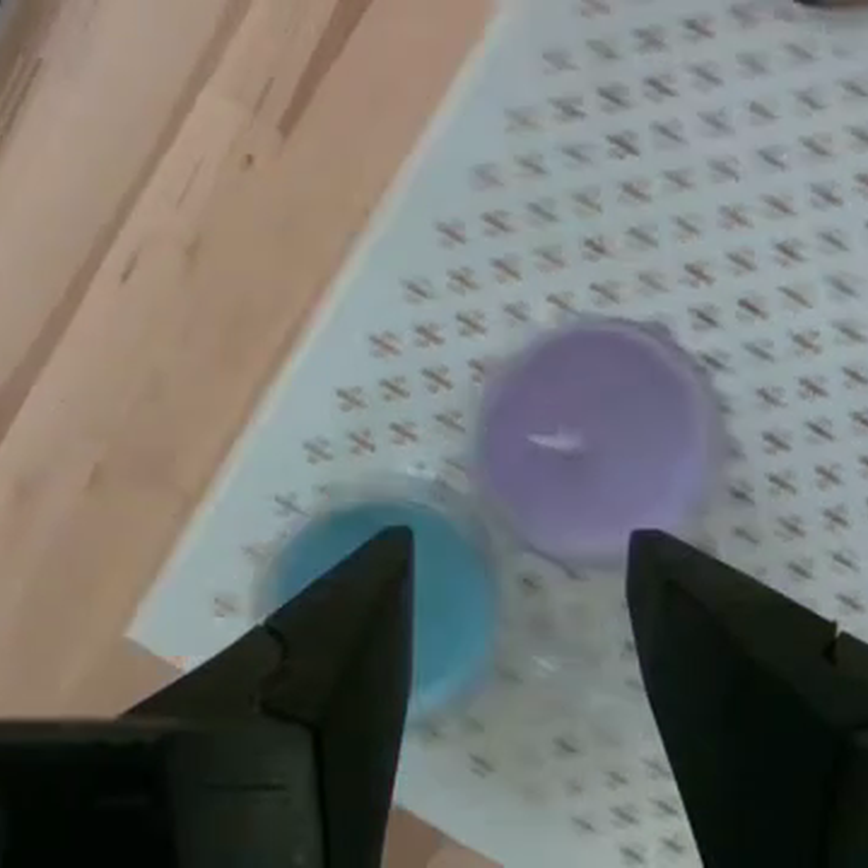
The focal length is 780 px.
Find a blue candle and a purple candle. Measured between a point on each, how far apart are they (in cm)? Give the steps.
Blue candle: at (454, 606), depth ≈ 16.7 cm
Purple candle: at (599, 461), depth ≈ 16.4 cm
Offset in the image plane ≈ 4.3 cm
Depth offset = 16.7 - 16.4 = 0.3 cm
Straight-line distance = sqrt(offset in the image plane^2 + depth offset^2) = sqrt(4.3^2 + 0.3^2) = 4.3 cm
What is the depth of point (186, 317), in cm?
35.1
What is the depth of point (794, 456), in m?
0.196
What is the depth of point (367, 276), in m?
0.195
